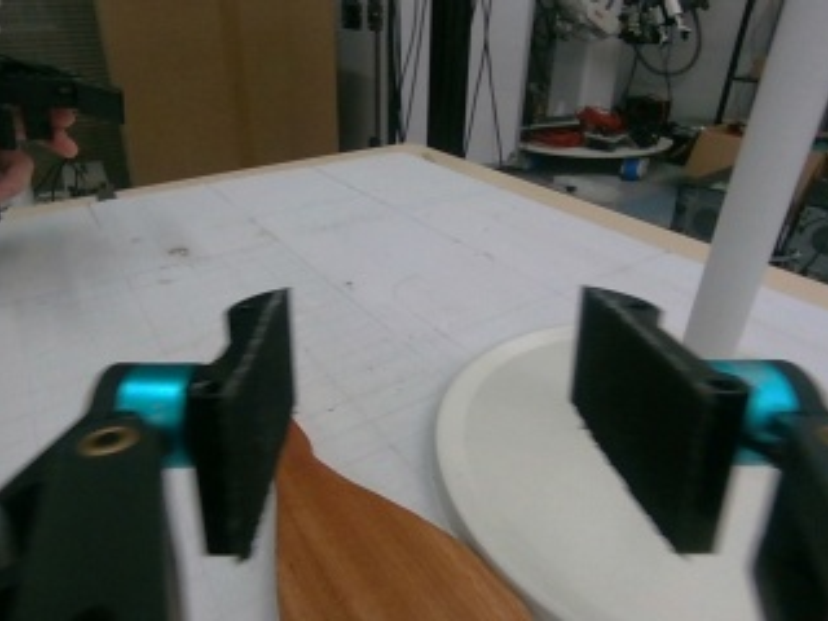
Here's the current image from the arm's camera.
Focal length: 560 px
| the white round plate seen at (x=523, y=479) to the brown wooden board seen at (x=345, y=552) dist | 8 centimeters |
